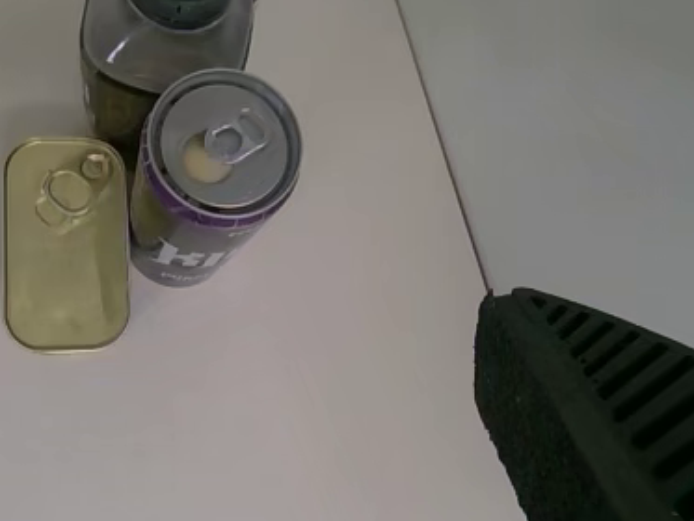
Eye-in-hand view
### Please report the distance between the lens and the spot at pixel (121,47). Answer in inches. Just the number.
10.5

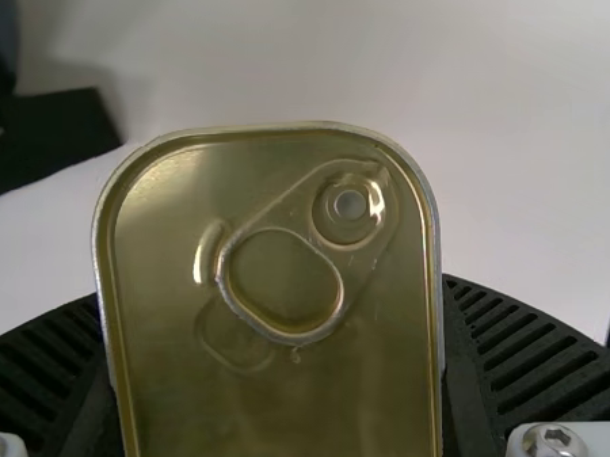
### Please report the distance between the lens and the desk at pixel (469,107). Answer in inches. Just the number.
9.4

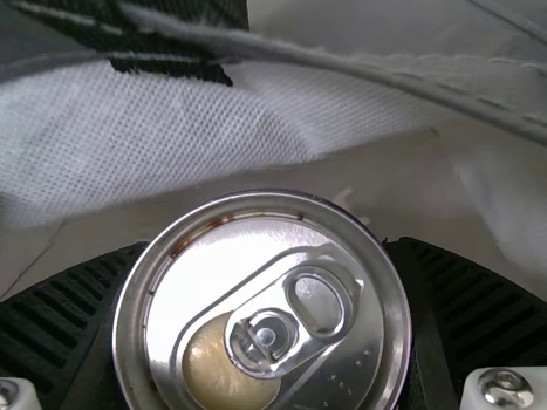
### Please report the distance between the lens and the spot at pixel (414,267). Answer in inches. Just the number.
3.8

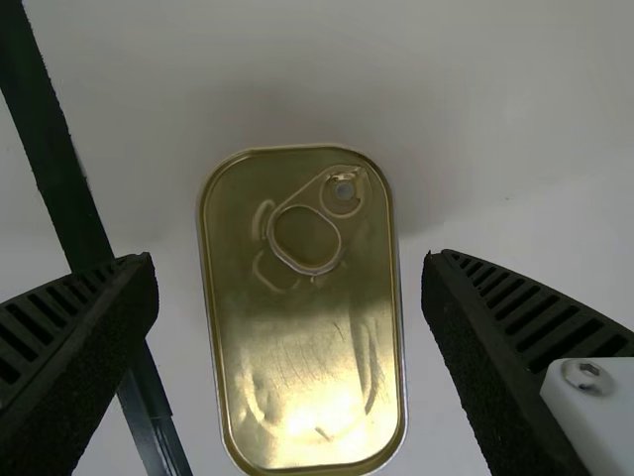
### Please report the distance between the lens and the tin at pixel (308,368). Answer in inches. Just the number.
4.6

